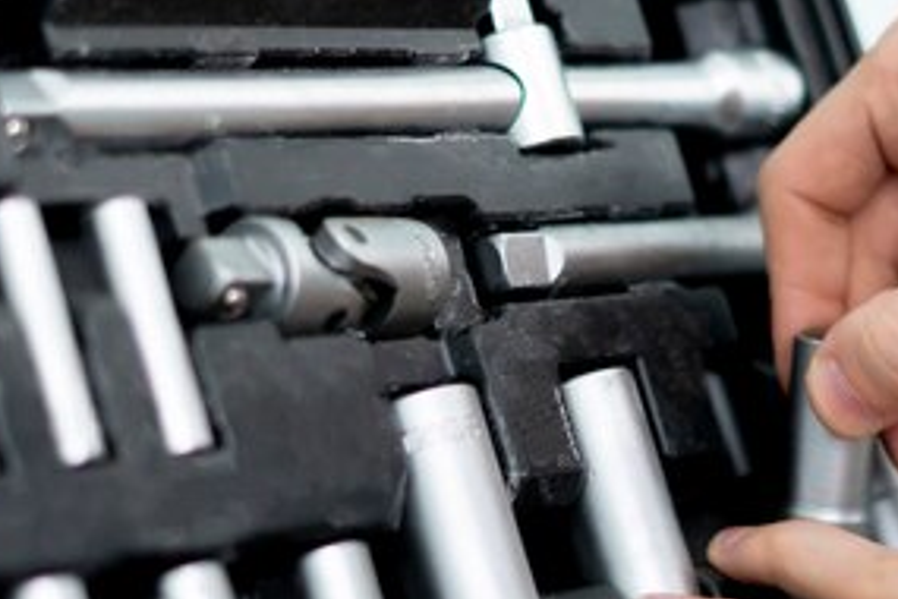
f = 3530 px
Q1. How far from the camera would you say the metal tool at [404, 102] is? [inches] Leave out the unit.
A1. 37.2

